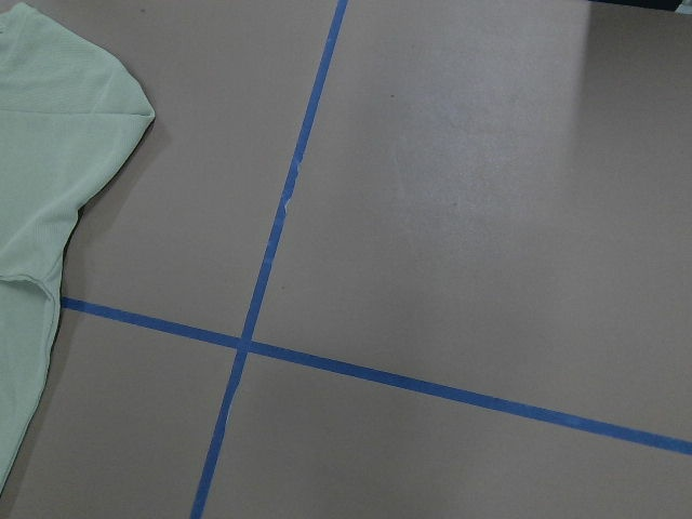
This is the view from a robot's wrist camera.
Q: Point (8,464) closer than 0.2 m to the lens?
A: No.
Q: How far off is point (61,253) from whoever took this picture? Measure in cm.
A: 47.5 cm.
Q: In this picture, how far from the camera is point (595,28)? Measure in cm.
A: 48.7 cm.
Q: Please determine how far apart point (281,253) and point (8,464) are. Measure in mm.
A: 297 mm.
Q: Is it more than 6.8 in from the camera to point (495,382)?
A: Yes.
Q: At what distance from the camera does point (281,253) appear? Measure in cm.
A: 46.0 cm.
